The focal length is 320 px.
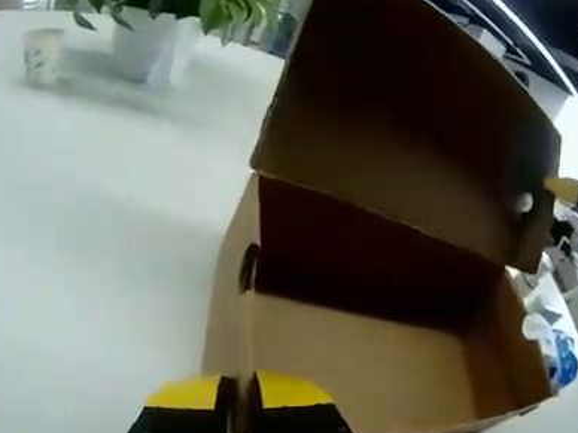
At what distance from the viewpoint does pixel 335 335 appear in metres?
0.235

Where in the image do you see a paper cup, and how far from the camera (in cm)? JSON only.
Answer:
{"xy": [45, 48], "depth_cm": 30.8}

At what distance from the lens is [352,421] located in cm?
18.8

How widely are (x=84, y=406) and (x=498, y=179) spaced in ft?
1.125

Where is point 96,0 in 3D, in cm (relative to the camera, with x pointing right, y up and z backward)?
(-26.5, 33.5, -32.3)

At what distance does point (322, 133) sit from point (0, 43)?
2.635 feet

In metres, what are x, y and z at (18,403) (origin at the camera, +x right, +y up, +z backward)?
(-0.148, -0.106, -0.104)

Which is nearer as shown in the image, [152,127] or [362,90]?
[362,90]

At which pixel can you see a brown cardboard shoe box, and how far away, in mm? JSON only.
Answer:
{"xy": [370, 354], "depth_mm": 234}

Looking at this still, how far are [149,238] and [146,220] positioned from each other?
0.81 inches

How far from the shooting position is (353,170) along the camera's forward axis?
214 millimetres

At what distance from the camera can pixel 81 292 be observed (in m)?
0.176

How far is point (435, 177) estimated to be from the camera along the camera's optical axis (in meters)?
0.223

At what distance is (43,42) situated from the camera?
30.4cm

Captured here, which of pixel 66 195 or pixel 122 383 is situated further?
pixel 66 195

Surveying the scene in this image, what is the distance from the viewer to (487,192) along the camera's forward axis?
0.767ft

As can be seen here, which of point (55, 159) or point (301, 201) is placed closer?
point (301, 201)

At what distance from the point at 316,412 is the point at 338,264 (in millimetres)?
179

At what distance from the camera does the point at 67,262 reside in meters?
0.185
